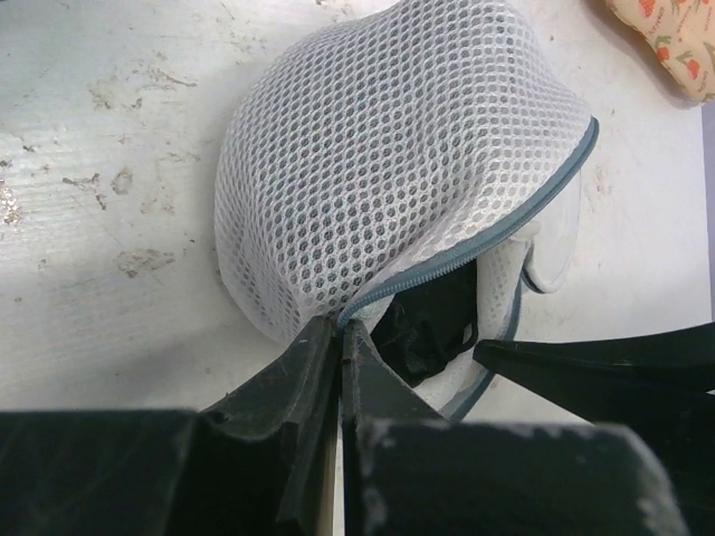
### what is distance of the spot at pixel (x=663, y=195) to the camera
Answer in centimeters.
50.1 centimeters

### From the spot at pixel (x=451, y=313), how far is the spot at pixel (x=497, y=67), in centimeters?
11.8 centimeters

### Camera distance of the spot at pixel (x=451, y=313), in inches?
9.0 inches

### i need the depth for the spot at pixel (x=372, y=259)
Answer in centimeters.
14.1 centimeters

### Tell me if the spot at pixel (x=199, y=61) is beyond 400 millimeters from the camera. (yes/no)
No

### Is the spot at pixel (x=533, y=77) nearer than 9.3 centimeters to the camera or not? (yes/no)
No

